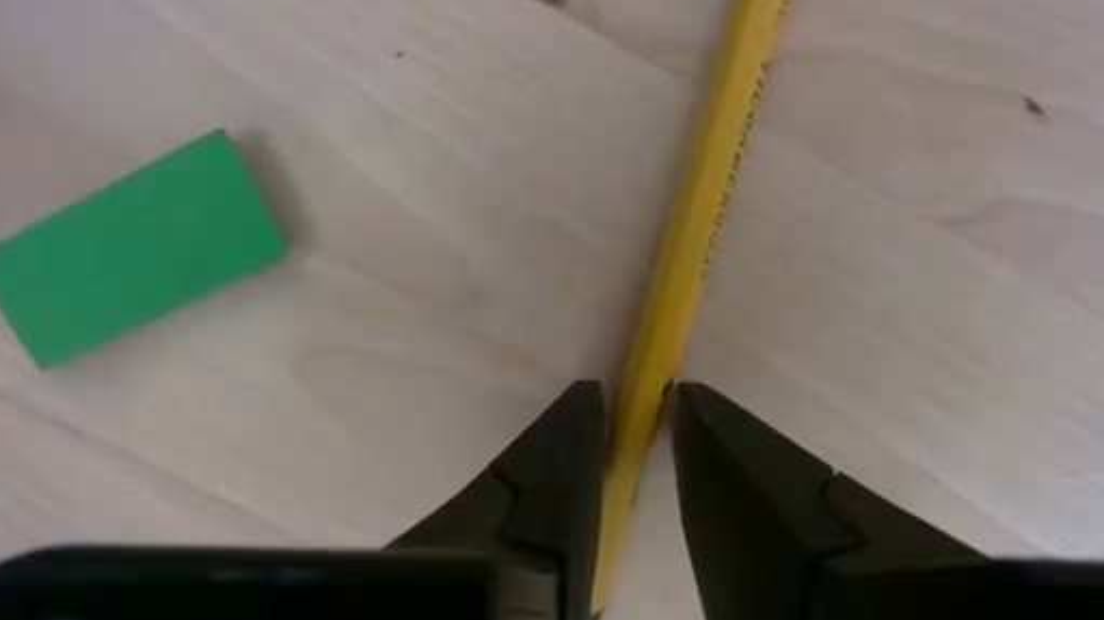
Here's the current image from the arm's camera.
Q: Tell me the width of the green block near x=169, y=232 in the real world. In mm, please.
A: 18 millimetres
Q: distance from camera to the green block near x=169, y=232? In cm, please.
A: 9.6 centimetres
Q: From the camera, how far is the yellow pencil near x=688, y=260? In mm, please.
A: 98 millimetres
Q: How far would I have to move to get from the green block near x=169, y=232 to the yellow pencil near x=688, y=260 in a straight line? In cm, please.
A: 7.2 centimetres
